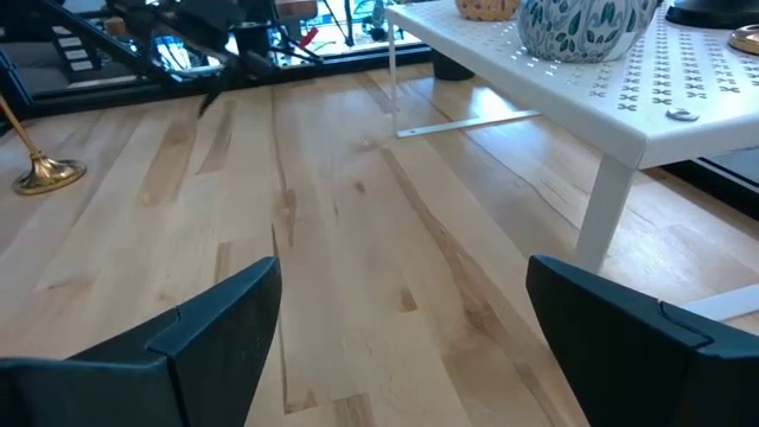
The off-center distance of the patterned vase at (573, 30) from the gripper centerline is 3.2 inches right.
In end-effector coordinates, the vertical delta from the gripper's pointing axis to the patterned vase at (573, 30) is 2.9 inches up.
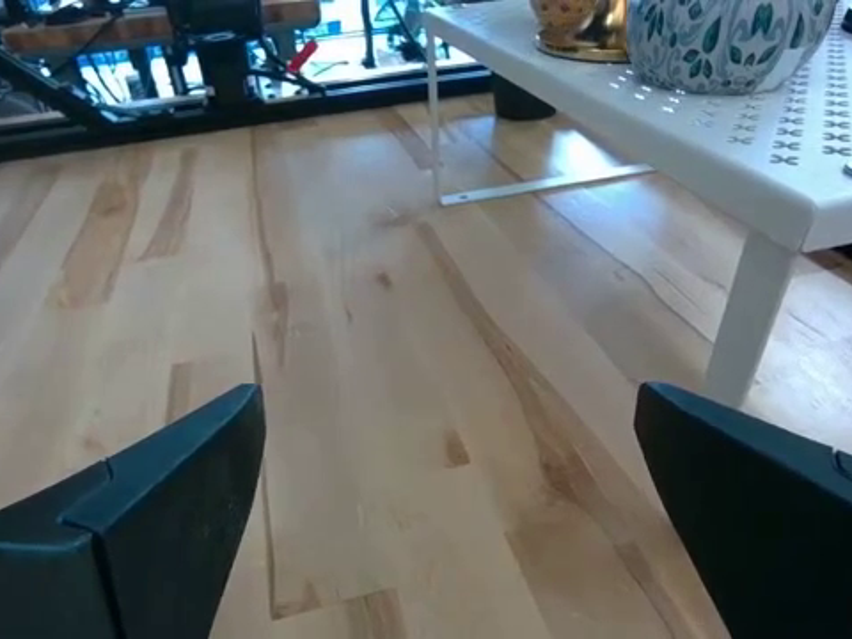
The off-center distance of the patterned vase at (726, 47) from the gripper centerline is 3.4 inches right.
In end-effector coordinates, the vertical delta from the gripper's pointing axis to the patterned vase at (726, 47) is 2.9 inches up.
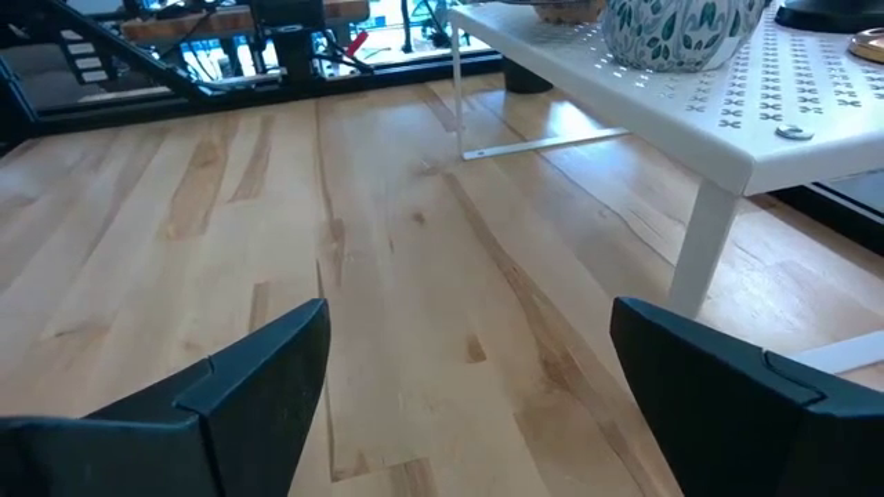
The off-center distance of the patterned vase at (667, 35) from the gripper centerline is 3.2 inches right.
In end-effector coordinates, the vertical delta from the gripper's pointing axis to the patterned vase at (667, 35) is 2.9 inches up.
